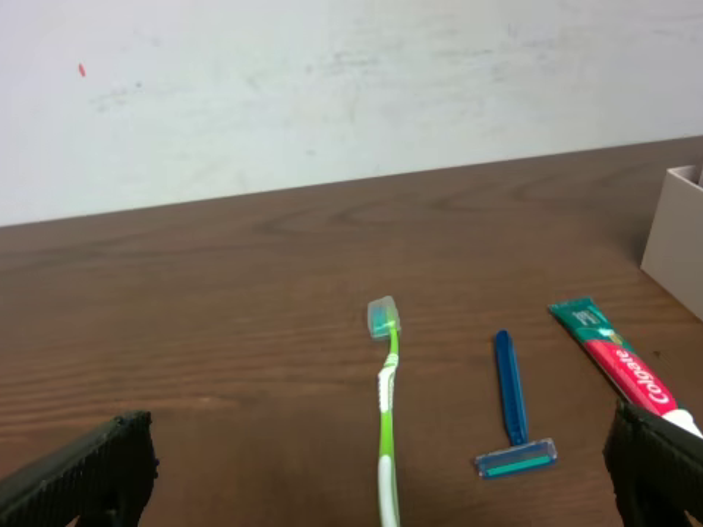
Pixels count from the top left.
Of the two ends of the x-interval covering the toothpaste tube @ x=577, y=314 and the green toothbrush @ x=382, y=308, which, right or left, is set by the toothpaste tube @ x=577, y=314?
Right.
If you were aiming the camera, would you swing it right or left to put the toothpaste tube @ x=577, y=314 dead centre?
Right.
